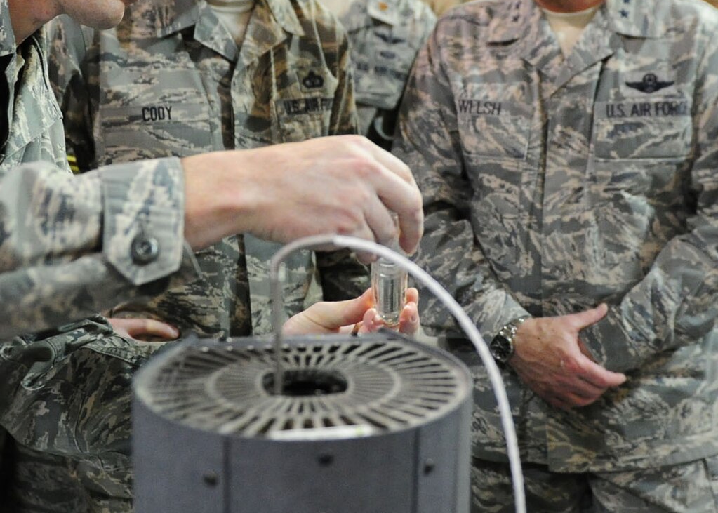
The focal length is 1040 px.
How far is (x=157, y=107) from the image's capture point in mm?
1964

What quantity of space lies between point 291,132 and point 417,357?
48.6 inches

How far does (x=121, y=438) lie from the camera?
3.82ft

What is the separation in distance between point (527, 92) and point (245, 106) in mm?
549

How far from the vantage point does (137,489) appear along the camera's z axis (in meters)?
0.81

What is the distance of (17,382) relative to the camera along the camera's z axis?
1.21 m

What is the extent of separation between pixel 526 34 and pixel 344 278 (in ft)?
2.06

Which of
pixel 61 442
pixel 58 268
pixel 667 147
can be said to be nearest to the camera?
pixel 58 268

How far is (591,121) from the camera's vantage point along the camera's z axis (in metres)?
2.00

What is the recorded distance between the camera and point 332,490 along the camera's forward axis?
723 mm

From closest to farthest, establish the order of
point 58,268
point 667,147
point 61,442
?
1. point 58,268
2. point 61,442
3. point 667,147

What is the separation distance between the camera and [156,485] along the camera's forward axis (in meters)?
0.76

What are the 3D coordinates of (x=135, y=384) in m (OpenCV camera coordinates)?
(-0.17, 0.10, 0.80)

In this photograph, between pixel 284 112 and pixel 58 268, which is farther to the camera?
pixel 284 112

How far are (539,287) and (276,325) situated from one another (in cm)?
130

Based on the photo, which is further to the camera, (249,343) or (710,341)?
(710,341)

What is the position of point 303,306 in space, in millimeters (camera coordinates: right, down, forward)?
(-112, 99, 2080)

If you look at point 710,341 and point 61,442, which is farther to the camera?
point 710,341

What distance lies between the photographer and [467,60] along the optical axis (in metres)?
2.10

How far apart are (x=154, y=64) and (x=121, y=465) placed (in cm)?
76

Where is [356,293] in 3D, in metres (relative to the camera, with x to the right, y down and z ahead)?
(-0.01, 0.08, 2.21)

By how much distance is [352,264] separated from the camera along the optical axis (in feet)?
7.33

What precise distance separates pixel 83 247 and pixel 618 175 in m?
1.37
